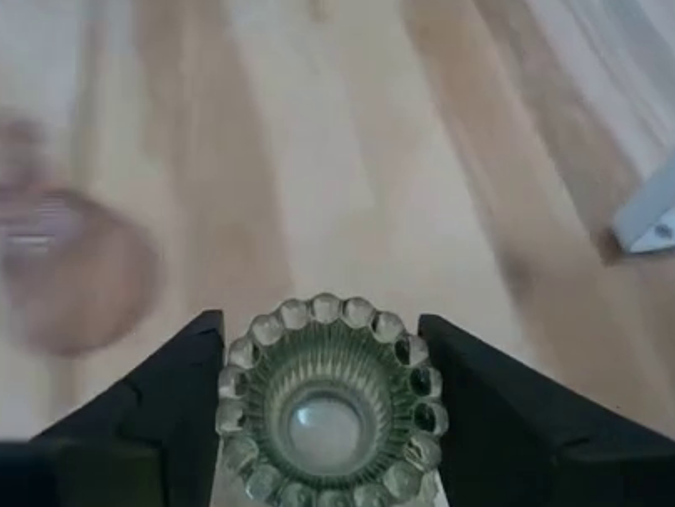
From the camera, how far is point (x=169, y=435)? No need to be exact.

6cm

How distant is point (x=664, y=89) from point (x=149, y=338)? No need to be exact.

28cm

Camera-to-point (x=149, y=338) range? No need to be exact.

22cm

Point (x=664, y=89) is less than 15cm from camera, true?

no

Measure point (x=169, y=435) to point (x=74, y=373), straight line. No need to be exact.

17cm

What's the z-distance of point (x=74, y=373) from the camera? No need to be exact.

21cm

